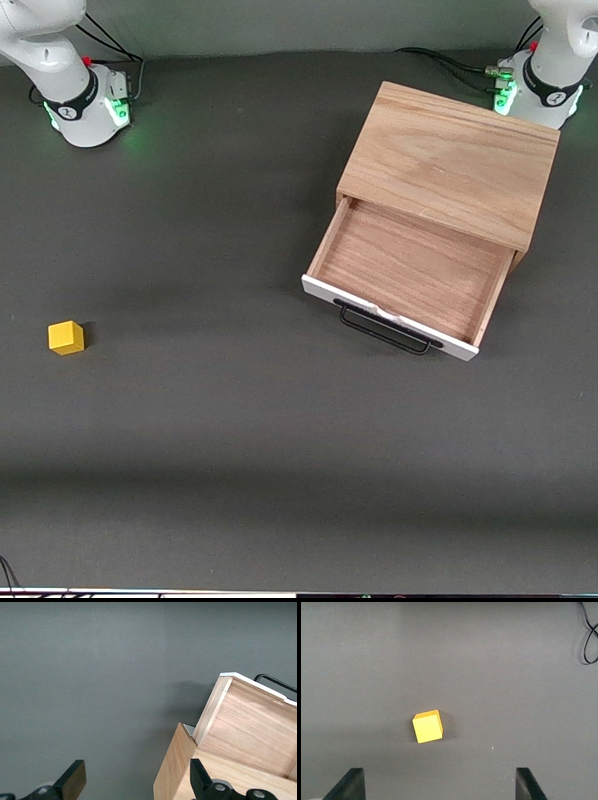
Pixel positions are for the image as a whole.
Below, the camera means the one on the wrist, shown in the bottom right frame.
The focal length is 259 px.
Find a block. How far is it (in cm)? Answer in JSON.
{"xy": [427, 726], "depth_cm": 51.5}
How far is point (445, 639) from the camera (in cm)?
54.4
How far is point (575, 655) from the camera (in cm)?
55.2
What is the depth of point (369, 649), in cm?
54.3
